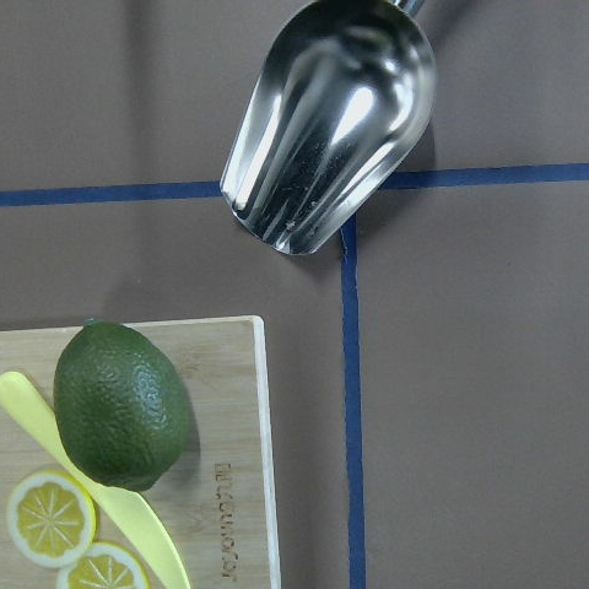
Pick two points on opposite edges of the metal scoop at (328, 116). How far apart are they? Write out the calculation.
Real span ≈ 9.5 cm
Edge pixels: (254, 88), (410, 148)
Span in the image = sqrt((410 - 254)^2 + (148 - 88)^2) = 167 px
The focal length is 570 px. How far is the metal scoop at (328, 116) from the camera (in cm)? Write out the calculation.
Depth = focal length * real span / span in the image = 570 * 9.5 / 167 = 32.4 cm
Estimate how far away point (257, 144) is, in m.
0.331
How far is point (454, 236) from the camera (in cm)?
34.4
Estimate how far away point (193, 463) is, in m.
0.340
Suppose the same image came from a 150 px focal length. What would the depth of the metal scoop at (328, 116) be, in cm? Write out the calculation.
Depth = focal length * real span / span in the image = 150 * 9.5 / 167 = 8.5 cm
